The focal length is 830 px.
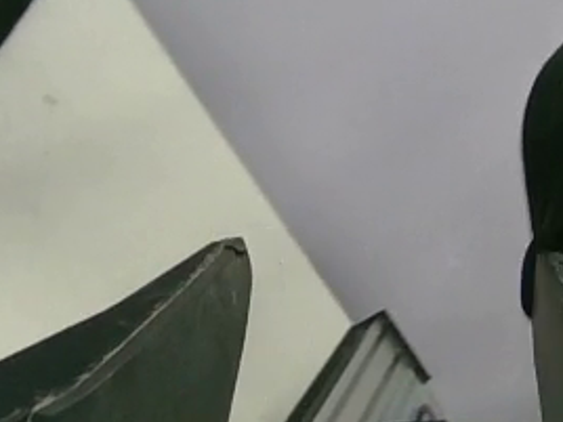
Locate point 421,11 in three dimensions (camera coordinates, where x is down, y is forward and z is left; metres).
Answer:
(-0.191, 0.776, -0.134)

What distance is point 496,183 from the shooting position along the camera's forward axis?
2.664 ft

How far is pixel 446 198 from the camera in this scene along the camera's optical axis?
0.834m

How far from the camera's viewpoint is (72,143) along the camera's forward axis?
65.9cm

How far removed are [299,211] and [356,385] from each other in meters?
0.199

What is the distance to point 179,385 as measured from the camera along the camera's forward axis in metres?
0.115

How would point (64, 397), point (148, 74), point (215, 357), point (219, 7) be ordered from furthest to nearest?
point (219, 7), point (148, 74), point (215, 357), point (64, 397)

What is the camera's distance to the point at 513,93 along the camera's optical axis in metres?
0.775

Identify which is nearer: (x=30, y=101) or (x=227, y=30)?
(x=30, y=101)

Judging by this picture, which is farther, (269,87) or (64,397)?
(269,87)

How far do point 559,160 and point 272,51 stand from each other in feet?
2.356

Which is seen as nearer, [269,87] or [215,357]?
[215,357]

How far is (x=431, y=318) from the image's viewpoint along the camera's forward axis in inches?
34.92

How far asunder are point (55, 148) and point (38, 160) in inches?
0.88

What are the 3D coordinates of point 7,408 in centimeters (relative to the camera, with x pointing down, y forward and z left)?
(1.8, 8.3, 2.5)

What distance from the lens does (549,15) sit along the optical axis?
2.423 feet

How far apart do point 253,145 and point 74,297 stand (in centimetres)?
33.5

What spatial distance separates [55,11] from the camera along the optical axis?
2.357 ft

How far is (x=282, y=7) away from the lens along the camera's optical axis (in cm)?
82.0

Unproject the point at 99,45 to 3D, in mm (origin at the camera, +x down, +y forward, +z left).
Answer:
(-145, 745, 156)

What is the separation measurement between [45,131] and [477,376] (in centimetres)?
52.3

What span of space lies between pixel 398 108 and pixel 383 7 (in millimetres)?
100

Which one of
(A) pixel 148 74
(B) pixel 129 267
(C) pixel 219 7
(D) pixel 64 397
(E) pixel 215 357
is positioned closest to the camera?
(D) pixel 64 397
